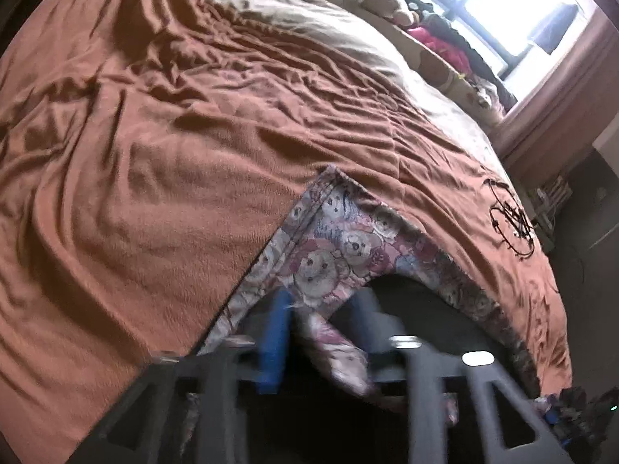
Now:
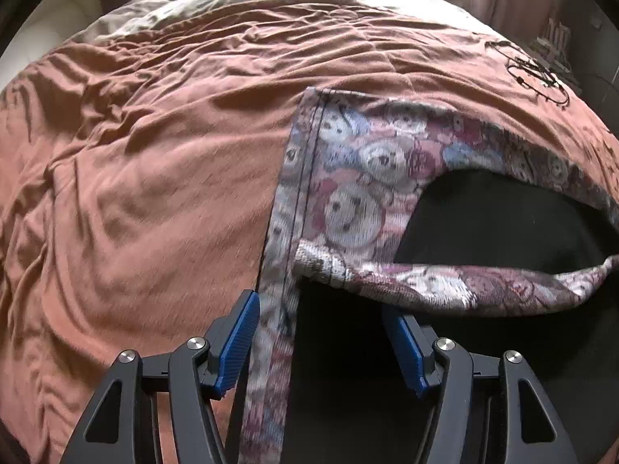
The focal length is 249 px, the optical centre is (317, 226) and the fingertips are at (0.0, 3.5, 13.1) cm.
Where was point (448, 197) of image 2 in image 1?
[385, 290]
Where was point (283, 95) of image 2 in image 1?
[310, 157]
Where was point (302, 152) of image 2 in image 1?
[305, 213]
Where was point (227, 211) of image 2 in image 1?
[235, 225]
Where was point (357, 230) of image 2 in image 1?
[315, 284]
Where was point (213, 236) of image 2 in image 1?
[217, 237]
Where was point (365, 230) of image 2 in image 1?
[321, 287]
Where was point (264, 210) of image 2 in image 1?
[262, 239]
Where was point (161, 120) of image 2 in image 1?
[215, 118]
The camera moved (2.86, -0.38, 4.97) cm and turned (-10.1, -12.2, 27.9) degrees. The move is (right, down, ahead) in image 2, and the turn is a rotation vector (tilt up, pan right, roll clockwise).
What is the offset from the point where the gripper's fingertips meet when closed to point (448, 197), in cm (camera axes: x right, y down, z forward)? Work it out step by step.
Match in image 1: (385, 290)
Lens distortion: too large to triangulate
Estimated depth: about 14.5 cm
Right of the camera: about 8.5 cm
Down from the camera: about -1.9 cm
From the fingertips = (right, down, depth) - fingertips = (8.5, -1.9, 14.5) - (0.0, 3.5, 13.1) = (8.5, -5.4, 1.4) cm
If I closed now, would that point be between the fingertips? no
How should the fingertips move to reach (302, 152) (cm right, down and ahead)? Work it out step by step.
Match in image 1: (305, 213)
Lens distortion: small
With the camera's turn undone = (305, 213) rotated by (10.1, 12.2, -27.9) degrees = (341, 164)
Parallax in x = 341 - 302 = 39 px
Pixels from centre = 341 - 317 = 24 px
Depth = (focal length * move right - pixels from centre * move ahead) / parallax = (249 * 2.86 - 24 * 4.97) / 39 = (712.14 - 119.28) / 39 = 592.86 / 39 = 15.2 cm
Right of the camera: about -0.9 cm
Down from the camera: about -4.7 cm
From the fingertips = (right, down, depth) - fingertips = (-0.9, -4.7, 15.2) - (0.0, 3.5, 13.1) = (-0.9, -8.2, 2.1) cm
If I closed now, would that point be between the fingertips? no
